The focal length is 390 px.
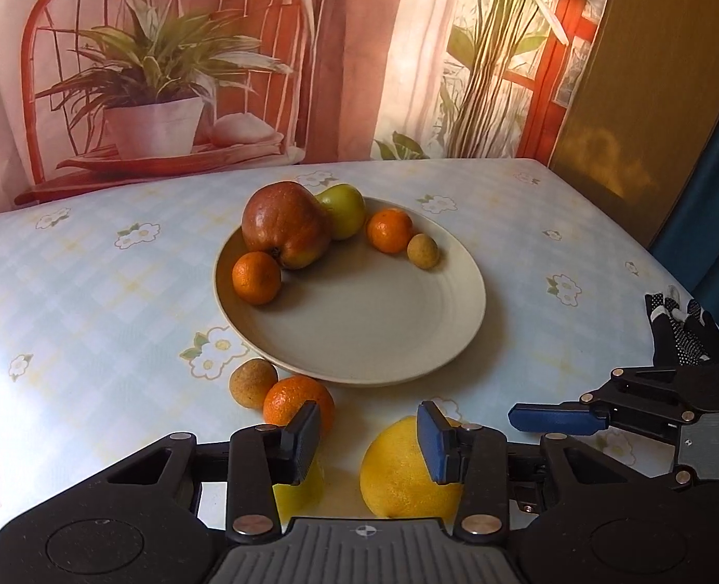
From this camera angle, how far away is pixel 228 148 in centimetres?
49.8

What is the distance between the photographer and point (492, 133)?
62.1cm

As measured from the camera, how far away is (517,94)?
1.879 ft

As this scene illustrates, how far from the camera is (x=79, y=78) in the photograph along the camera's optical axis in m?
0.346

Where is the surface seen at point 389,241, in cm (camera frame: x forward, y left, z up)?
(31.4, -2.4, 4.1)

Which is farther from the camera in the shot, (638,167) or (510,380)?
(638,167)

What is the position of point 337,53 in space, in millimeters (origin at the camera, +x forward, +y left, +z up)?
(461, 31, 329)

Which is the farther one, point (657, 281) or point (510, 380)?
point (657, 281)

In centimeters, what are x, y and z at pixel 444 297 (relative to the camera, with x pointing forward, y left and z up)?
(29.8, -6.7, -0.4)

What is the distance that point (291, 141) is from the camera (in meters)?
0.534

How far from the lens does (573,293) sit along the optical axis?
33.3 centimetres

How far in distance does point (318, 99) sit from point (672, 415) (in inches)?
21.22

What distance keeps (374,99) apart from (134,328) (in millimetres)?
465

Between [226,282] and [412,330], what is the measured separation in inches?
5.25

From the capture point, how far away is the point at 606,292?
343 millimetres

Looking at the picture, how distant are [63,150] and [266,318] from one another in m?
0.448

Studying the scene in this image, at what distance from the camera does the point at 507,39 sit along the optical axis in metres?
0.493

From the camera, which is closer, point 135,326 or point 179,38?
point 135,326

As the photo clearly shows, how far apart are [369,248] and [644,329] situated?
285 millimetres

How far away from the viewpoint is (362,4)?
41.4 centimetres

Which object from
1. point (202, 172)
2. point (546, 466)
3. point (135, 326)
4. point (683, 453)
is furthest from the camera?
point (202, 172)

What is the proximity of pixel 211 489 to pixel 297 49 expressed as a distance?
49.9 cm

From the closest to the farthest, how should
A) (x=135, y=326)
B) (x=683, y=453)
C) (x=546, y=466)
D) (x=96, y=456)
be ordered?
(x=546, y=466) < (x=683, y=453) < (x=96, y=456) < (x=135, y=326)
